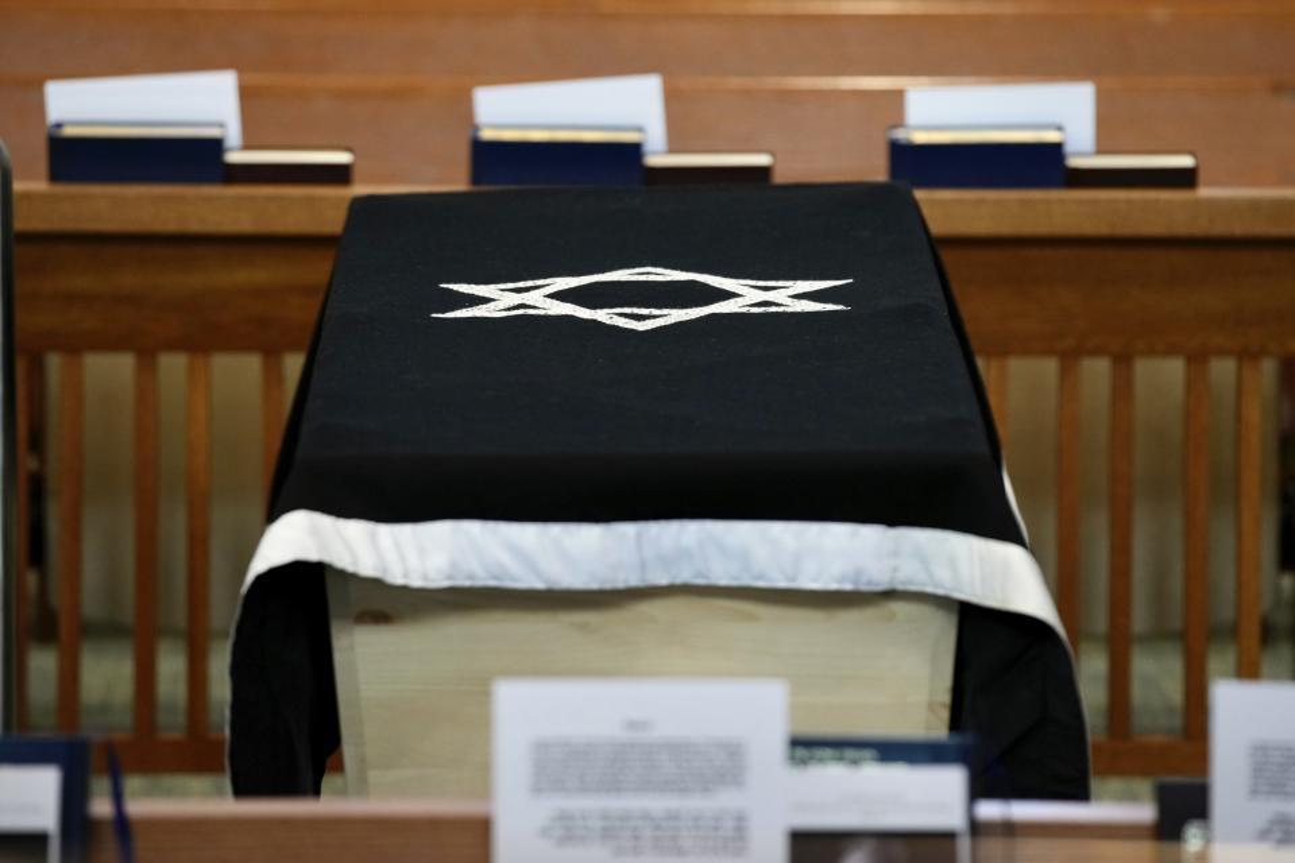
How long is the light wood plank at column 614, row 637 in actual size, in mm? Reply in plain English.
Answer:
Lengthwise, the light wood plank at column 614, row 637 comes in at around 509 millimeters.
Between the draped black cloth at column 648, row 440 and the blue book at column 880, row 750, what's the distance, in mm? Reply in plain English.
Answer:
In the real scene, the draped black cloth at column 648, row 440 and the blue book at column 880, row 750 are separated by 512 millimeters, point to point.
